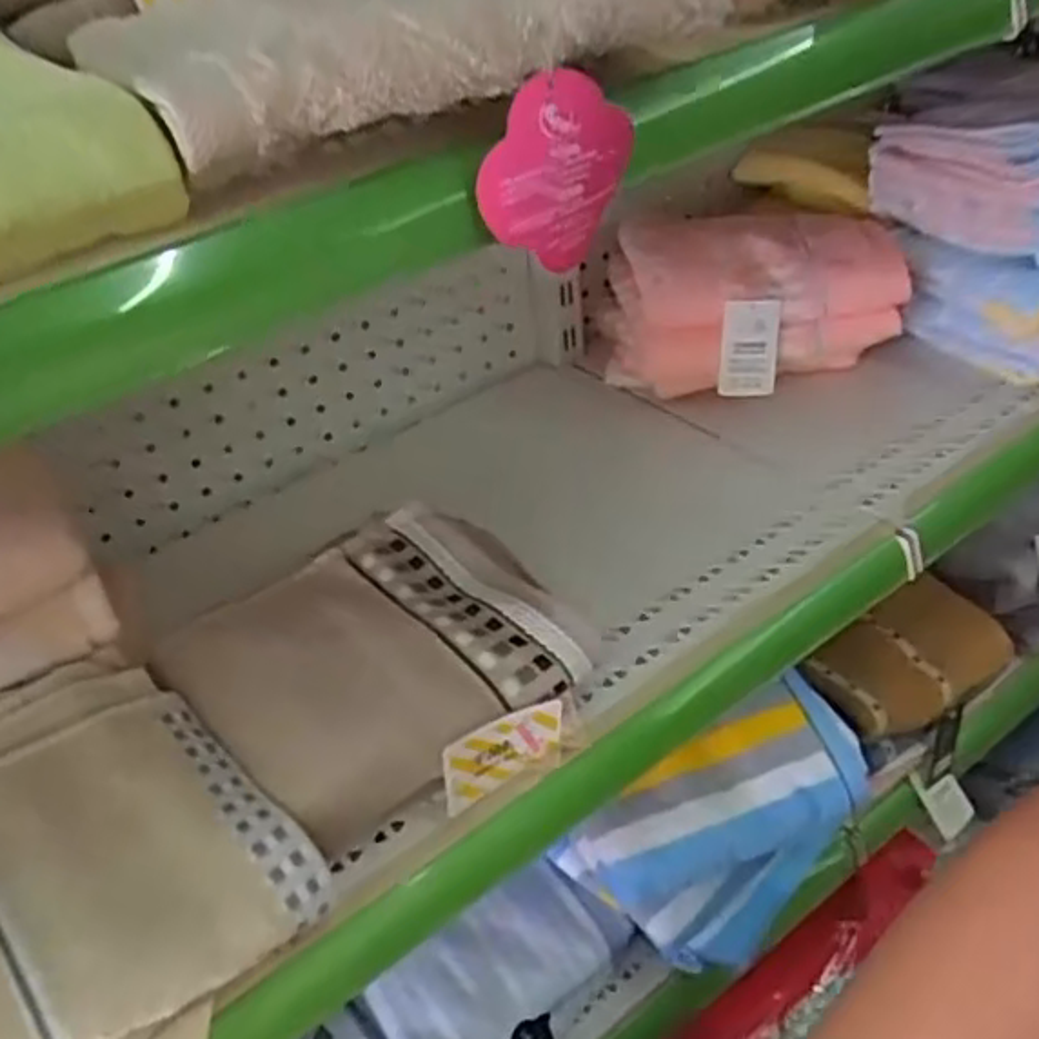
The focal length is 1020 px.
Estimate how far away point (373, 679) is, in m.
0.515
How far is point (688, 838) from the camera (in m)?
0.694
